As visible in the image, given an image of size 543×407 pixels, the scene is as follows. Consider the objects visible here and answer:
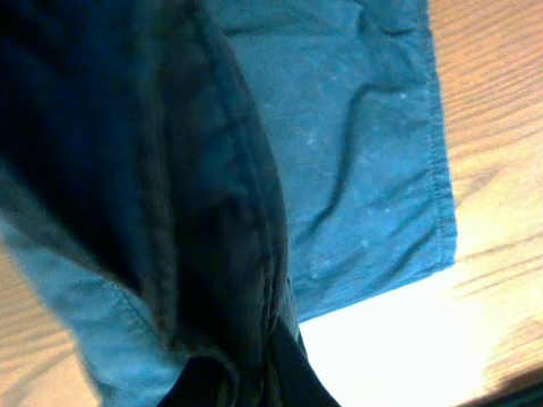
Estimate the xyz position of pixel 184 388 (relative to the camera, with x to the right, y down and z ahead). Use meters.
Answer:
(-0.014, 0.030, 0.059)

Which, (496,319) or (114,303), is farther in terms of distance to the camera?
(496,319)

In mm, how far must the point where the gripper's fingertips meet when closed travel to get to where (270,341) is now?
19

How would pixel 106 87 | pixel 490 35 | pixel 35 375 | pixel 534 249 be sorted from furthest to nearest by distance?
pixel 534 249 > pixel 35 375 > pixel 490 35 > pixel 106 87

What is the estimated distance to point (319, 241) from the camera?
9.73 inches

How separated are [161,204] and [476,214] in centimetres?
21.9

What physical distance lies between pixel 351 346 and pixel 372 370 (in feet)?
0.104

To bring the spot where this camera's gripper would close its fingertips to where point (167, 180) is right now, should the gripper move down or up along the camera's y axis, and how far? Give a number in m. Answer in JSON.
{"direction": "up", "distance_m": 0.048}

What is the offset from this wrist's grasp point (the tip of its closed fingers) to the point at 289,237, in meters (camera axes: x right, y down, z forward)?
(0.018, -0.011, 0.147)

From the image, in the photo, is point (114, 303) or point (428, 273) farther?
point (428, 273)

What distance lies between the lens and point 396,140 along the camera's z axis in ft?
0.784

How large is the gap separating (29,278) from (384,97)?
256 mm

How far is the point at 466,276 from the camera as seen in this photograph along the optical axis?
28.5cm

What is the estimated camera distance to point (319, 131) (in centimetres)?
22.9

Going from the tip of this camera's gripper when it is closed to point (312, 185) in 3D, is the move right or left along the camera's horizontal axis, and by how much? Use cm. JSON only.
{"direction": "right", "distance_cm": 3.3}

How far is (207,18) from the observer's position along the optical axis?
0.202 m

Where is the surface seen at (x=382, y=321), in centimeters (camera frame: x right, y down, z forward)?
(8.5, 9.0, 28.6)

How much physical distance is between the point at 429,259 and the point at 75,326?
10.07 inches

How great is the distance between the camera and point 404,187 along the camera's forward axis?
250 mm

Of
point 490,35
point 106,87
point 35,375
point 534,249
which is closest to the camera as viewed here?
point 106,87

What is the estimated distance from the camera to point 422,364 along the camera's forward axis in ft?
1.000

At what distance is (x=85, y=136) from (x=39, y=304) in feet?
0.406

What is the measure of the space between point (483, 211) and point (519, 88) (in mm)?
85

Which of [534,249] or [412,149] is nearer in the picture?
[412,149]

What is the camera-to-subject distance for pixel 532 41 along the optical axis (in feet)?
0.786

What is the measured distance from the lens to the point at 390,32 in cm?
21.7

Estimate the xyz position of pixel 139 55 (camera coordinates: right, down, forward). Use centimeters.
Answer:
(-7.5, -8.3, 20.3)
